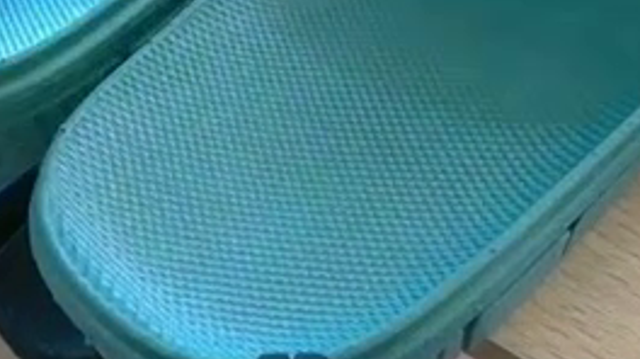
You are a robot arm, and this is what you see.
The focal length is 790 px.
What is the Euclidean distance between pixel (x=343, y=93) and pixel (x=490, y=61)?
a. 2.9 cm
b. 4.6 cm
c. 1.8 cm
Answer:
a
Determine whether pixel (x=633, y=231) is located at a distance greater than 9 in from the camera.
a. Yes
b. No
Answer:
b
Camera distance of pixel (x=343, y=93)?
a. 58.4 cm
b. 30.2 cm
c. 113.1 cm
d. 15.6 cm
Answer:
d
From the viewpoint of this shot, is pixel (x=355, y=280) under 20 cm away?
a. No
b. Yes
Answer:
b
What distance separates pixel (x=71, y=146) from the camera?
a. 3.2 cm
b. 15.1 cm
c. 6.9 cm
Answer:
b
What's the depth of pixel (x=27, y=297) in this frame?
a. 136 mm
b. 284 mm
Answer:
b
